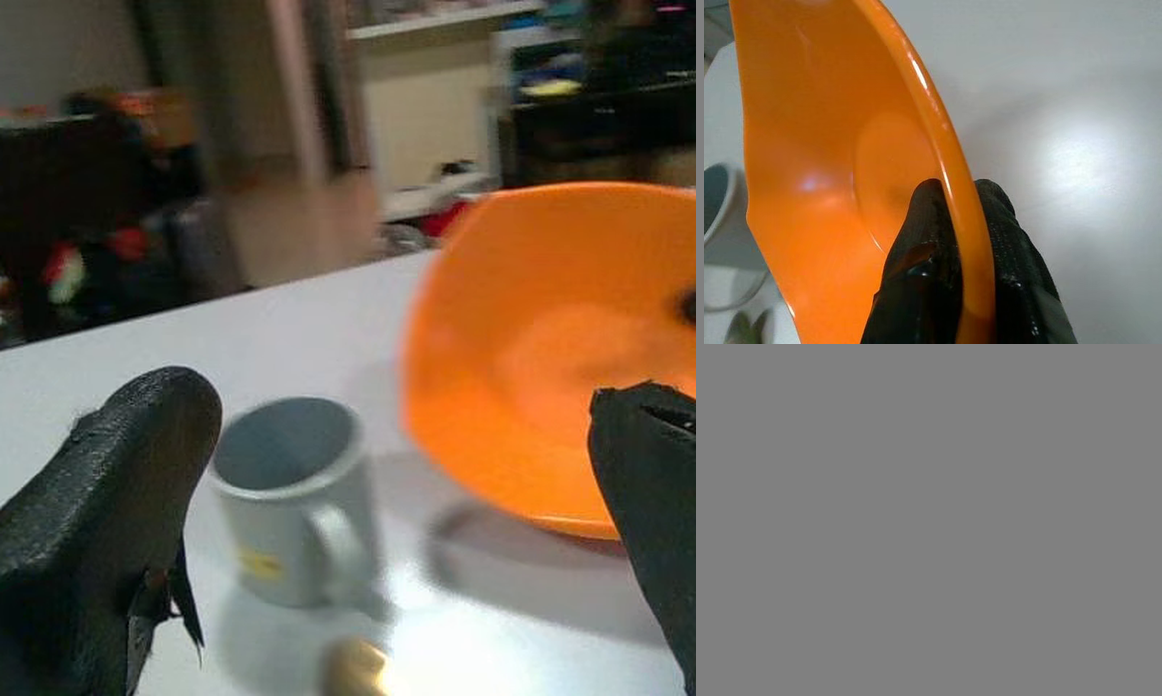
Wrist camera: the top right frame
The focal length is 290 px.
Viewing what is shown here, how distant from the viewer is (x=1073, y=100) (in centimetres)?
21.7

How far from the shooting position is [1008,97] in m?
0.245

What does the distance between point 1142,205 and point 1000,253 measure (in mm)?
154

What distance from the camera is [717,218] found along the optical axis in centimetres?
21.5

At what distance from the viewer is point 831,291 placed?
17.9 centimetres

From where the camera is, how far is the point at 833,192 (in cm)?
19.2

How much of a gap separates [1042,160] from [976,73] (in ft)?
0.363

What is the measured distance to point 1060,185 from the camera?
199 millimetres

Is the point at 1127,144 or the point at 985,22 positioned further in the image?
the point at 985,22

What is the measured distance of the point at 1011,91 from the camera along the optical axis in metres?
0.246

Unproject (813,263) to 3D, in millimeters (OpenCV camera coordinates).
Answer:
(-77, 61, 186)

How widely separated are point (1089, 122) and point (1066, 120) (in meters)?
0.015

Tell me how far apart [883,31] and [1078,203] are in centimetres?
17.3

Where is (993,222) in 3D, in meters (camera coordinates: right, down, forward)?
(0.014, 0.012, 0.065)

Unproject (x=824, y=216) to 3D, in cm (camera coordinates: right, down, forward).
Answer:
(-7.1, 3.1, 19.2)

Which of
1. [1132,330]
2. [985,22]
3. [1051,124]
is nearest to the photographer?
[1132,330]

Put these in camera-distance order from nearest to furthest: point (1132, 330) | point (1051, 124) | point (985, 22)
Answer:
1. point (1132, 330)
2. point (1051, 124)
3. point (985, 22)

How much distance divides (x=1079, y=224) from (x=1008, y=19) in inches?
8.36

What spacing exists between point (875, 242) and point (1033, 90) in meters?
0.171

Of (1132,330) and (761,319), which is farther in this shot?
(761,319)

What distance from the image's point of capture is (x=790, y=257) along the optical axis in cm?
19.0

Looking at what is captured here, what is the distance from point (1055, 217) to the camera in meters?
0.191

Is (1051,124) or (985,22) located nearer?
(1051,124)
